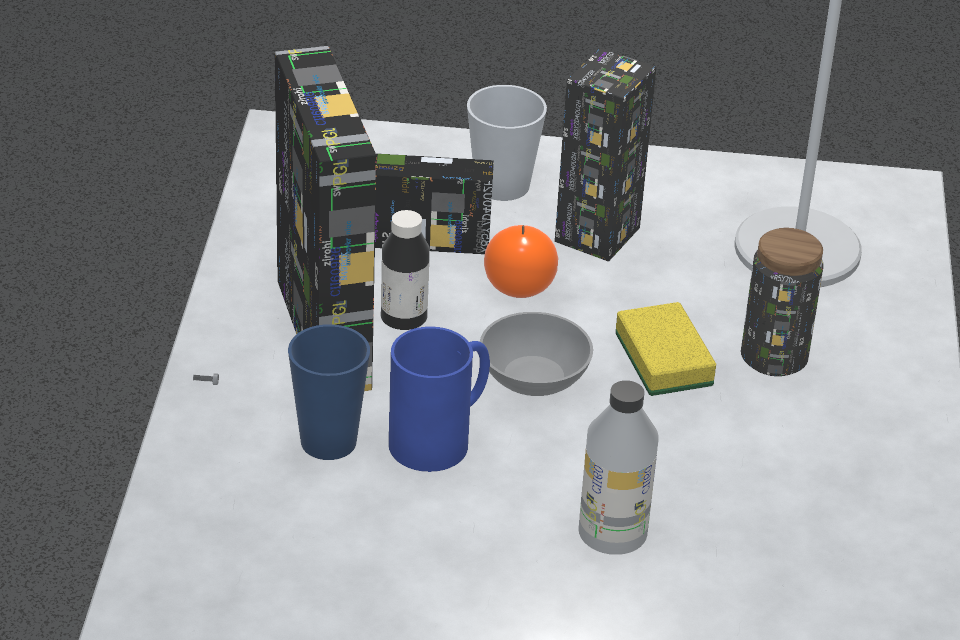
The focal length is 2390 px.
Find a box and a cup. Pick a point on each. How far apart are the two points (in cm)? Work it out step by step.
Box: at (604, 153), depth ~ 246.6 cm
Cup: at (507, 135), depth ~ 255.5 cm
Difference in the image plane ~ 10.2 cm
Depth difference = 255.5 - 246.6 = 8.9 cm
Distance = sqrt(difference in the image plane**2 + depth difference**2) = sqrt(10.2**2 + 8.9**2) = 13.5 cm
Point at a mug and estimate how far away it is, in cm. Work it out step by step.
Pixel: (433, 397)
Edges: (437, 470), (440, 327)
Apparent size = sqrt((440 - 437)**2 + (470 - 327)**2) = 143 px
Real size ~ 13.5 cm
Distance from the camera = focal length * real size / apparent size = 2390 * 13.5 / 143 = 225.6 cm
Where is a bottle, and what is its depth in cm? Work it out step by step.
Pixel: (618, 473)
Edges: (584, 463), (654, 471)
Apparent size = sqrt((654 - 584)**2 + (471 - 463)**2) = 70 px
Real size ~ 6.3 cm
Distance from the camera = focal length * real size / apparent size = 2390 * 6.3 / 70 = 215.1 cm
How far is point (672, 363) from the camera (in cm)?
236.5
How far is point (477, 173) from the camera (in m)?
2.50
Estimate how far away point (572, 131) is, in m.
2.47
